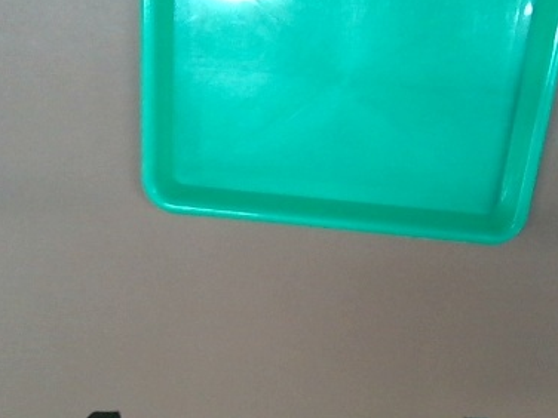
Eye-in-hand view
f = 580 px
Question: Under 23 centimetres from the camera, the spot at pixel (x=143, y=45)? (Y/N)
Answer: N

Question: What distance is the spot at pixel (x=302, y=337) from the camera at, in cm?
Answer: 56.9 centimetres

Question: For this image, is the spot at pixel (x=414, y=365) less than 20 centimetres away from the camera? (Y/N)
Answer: N

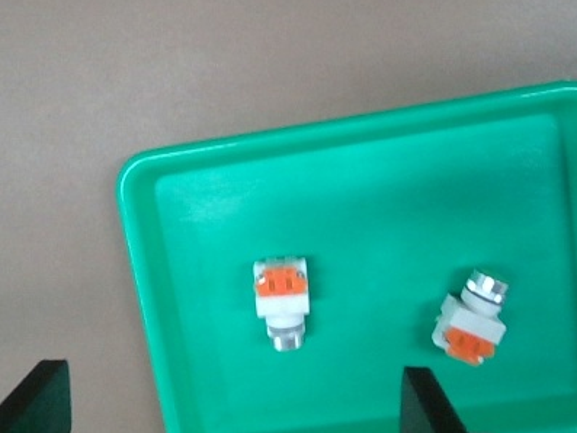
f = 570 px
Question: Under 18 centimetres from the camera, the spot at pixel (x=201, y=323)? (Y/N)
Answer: N

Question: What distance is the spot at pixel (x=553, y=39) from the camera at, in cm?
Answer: 38.7 centimetres

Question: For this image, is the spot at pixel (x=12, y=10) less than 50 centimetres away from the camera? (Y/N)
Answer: Y

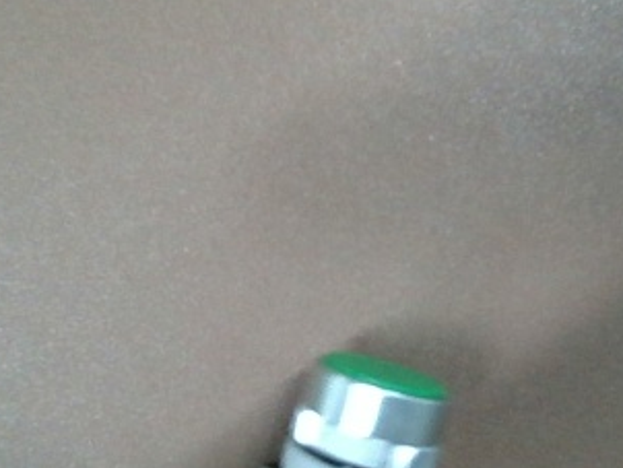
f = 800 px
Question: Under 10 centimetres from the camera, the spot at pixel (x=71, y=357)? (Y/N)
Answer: N

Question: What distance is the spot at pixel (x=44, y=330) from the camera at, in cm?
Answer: 16.3 centimetres

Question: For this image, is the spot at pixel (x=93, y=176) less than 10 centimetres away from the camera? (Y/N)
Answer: N

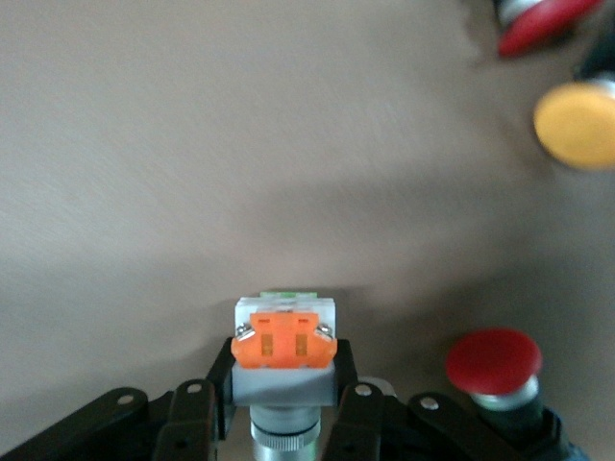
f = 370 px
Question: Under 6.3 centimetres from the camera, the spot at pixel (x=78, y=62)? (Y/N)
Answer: N

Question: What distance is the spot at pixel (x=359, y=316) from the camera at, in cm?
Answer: 16.8 centimetres

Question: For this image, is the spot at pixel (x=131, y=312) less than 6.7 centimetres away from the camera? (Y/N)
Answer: N

